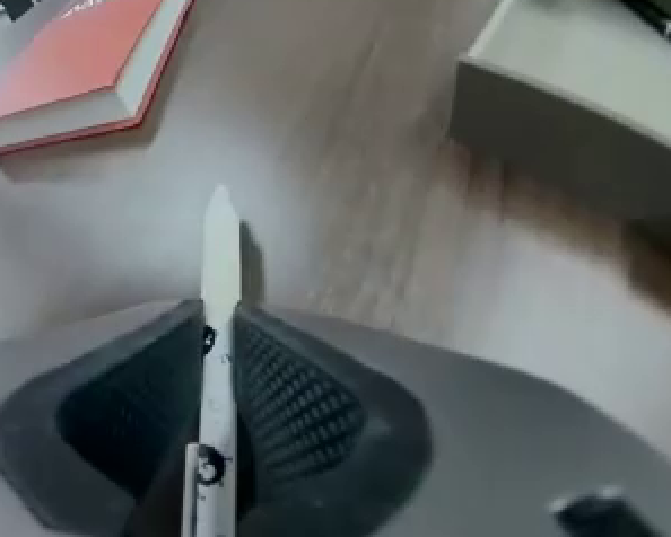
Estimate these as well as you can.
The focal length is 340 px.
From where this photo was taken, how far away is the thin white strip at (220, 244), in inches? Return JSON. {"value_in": 5.0}
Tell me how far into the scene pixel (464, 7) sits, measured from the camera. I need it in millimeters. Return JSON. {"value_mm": 182}
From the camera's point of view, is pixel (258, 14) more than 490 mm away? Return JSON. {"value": false}
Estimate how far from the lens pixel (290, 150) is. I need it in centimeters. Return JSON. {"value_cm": 15.2}
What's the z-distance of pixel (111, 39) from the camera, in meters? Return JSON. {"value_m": 0.160}
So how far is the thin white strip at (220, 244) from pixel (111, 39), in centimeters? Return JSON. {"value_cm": 17.9}
